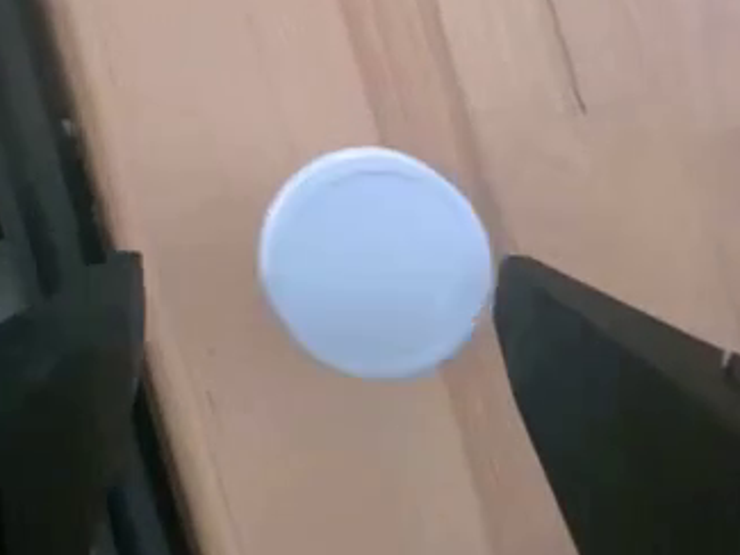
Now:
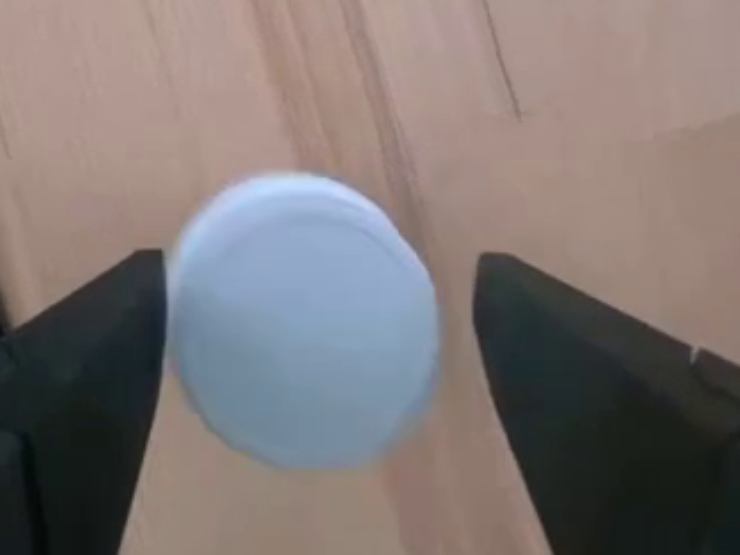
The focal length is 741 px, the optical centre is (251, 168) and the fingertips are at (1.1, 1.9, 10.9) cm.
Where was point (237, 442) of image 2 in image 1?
[320, 358]
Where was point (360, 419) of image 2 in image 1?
[423, 341]
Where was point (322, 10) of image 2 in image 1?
[404, 19]
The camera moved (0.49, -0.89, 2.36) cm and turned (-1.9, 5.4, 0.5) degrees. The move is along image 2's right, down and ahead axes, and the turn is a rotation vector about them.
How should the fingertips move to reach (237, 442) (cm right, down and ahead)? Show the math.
In image 1: (320, 358)
Lens distortion: small
With the camera's turn undone = (320, 358) rotated by (1.9, -5.4, -0.5) degrees = (251, 331)
Shift in y = 331 - 442 = -111 px
Pixels from centre = 331 - 168 = 163 px
Depth = (focal length * move down - pixels from centre * move ahead) / shift = (741 * (-0.89) - 163 * 2.36) / (-111) = (-659.49 - 384.68) / (-111) = -1044.17 / (-111) = 9.4 cm
Right of the camera = (x - centre x) * depth / focal length = (237 - 251) * 9.4 / 741 = -0.2 cm
Down from the camera = (y - centre y) * depth / focal length = (442 - 168) * 9.4 / 741 = 3.5 cm
From the fingertips = (right, down, depth) - fingertips = (-0.2, 3.5, 9.4) - (1.1, 1.9, 10.9) = (-1.3, 1.6, -1.5) cm
If I closed now, would that point be between the fingertips? yes
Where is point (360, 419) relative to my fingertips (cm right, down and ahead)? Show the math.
In image 1: (423, 341)
Lens distortion: small
With the camera's turn undone = (423, 341) rotated by (1.9, -5.4, -0.5) degrees = (351, 311)
Shift in y = 311 - 419 = -108 px
Pixels from centre = 311 - 168 = 143 px
Depth = (focal length * move down - pixels from centre * move ahead) / shift = (741 * (-0.89) - 143 * 2.36) / (-108) = (-659.49 - 337.48) / (-108) = -996.97 / (-108) = 9.2 cm
Right of the camera = (x - centre x) * depth / focal length = (360 - 251) * 9.2 / 741 = 1.4 cm
Down from the camera = (y - centre y) * depth / focal length = (419 - 168) * 9.2 / 741 = 3.1 cm
From the fingertips = (right, down, depth) - fingertips = (1.4, 3.1, 9.2) - (1.1, 1.9, 10.9) = (0.3, 1.2, -1.7) cm
If I closed now, would that point be between the fingertips? yes
